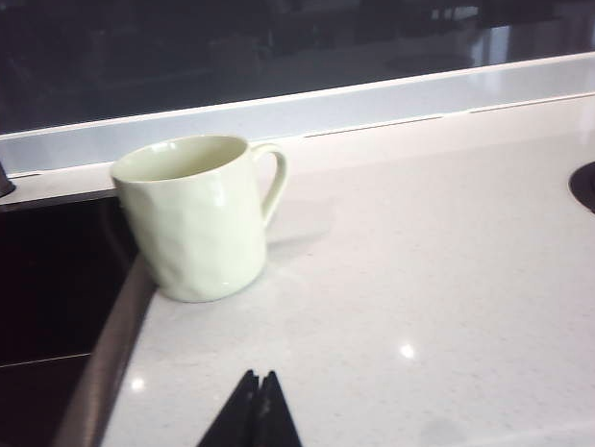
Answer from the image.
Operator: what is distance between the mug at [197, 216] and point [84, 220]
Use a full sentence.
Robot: As the crow flies, the mug at [197, 216] to point [84, 220] is 245 mm.
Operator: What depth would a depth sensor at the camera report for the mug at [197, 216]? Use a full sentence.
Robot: The mug at [197, 216] is at a depth of 261 mm.
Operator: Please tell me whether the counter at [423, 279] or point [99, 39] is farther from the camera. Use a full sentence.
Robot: Depth comparison of the counter at [423, 279] and point [99, 39]: the farther is point [99, 39].
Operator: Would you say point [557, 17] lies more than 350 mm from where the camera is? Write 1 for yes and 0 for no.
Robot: 1
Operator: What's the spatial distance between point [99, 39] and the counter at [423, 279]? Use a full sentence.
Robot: The vector from point [99, 39] to the counter at [423, 279] has a length of 490 mm.
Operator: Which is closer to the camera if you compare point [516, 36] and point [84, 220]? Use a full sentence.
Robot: Comparing point [516, 36] and point [84, 220], the smaller distance from the camera belongs to point [84, 220].
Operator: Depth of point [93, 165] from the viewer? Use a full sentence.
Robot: In this image, the depth of point [93, 165] is roughly 589 mm.
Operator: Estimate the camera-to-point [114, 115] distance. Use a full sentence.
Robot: The camera sees point [114, 115] at a depth of 584 mm.
